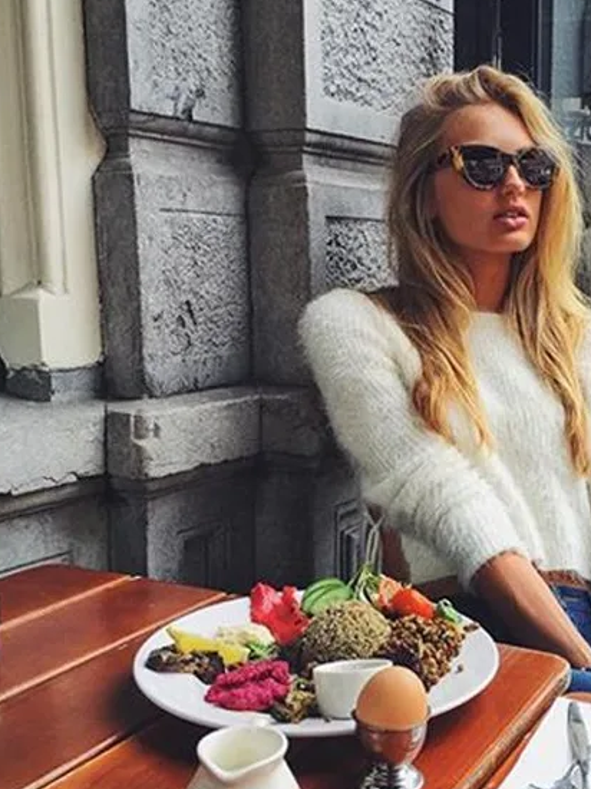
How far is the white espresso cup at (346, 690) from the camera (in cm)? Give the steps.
Edge pixels: (316, 666), (391, 665)
True size: about 6.8 cm
Size in pixels = sqrt((391 - 316)^2 + (666 - 665)^2) = 75 px
Focal length: about 1020 px
Distance from the camera = focal length * true size / size in pixels = 1020 * 6.8 / 75 = 92.5 cm
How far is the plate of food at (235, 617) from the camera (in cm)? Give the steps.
Edge pixels: (136, 652), (484, 689)
True size: about 35.8 cm
Size in pixels = sqrt((484 - 136)^2 + (689 - 652)^2) = 350 px
Distance from the camera = focal length * true size / size in pixels = 1020 * 35.8 / 350 = 104.3 cm
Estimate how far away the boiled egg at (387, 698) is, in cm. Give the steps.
Edge pixels: (354, 708), (429, 708)
True size: about 6.1 cm
Size in pixels = 429 - 354 = 75 px
Distance from the camera = focal length * true size / size in pixels = 1020 * 6.1 / 75 = 83.0 cm
